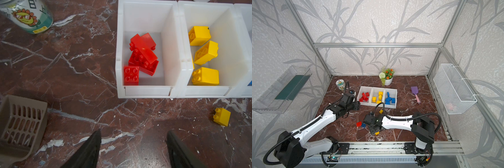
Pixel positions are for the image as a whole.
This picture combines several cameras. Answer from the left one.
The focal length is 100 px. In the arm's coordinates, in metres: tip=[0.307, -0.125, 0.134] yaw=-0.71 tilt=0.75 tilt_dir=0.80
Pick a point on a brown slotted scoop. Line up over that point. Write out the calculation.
Brown slotted scoop: pixel (20, 126)
Going straight down, the gripper lands at: (129, 122)
Error right in the image ≈ -0.227 m
Error up in the image ≈ -0.006 m
Image right, in the arm's axes = (cos(yaw), sin(yaw)) = (cos(-0.71), sin(-0.71)) = (0.758, -0.652)
Image up, in the arm's axes = (-sin(yaw), cos(yaw)) = (0.652, 0.758)
Move = error right × image right + error up × image up = -0.227 × (0.758, -0.652) + (-0.006) × (0.652, 0.758) = (-0.176, 0.143) m
Goal = tip + move = (0.307, -0.125) + (-0.176, 0.143) = (0.131, 0.018) m
Distance to move = √((-0.176)² + 0.143²) = 0.227 m
Lined up to begin with (within 0.02 m)? 0.227 ≥ 0.02, so no
